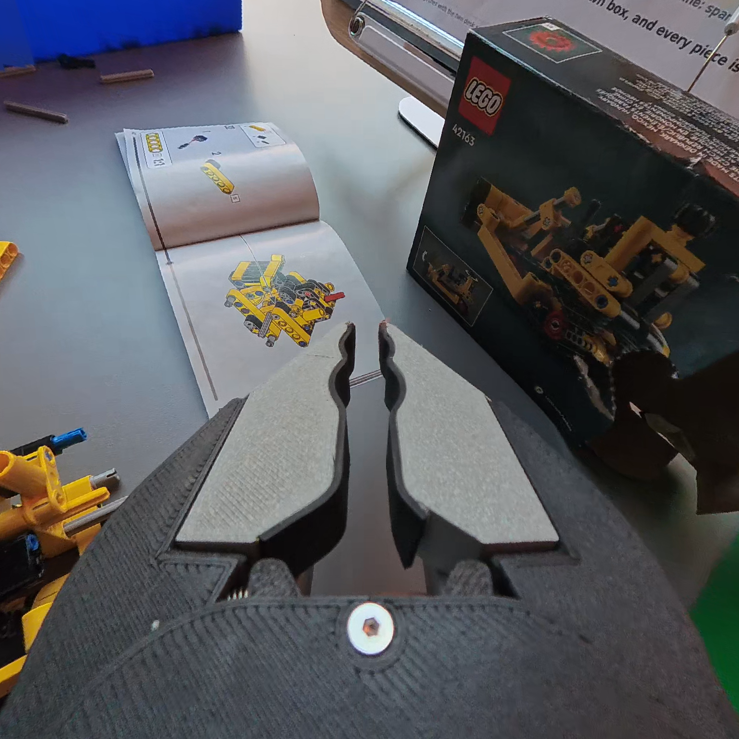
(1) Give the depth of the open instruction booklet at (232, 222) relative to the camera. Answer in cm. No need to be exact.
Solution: Looks like 23 cm.
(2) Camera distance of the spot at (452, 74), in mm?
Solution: That's 232 mm.
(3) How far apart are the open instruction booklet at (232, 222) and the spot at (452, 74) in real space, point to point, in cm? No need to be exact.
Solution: approx 16 cm
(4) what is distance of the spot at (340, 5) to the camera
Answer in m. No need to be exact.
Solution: Approximately 0.27 m.
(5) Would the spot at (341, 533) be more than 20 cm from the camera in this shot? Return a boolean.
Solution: false
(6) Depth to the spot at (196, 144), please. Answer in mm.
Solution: Roughly 247 mm from the viewpoint.
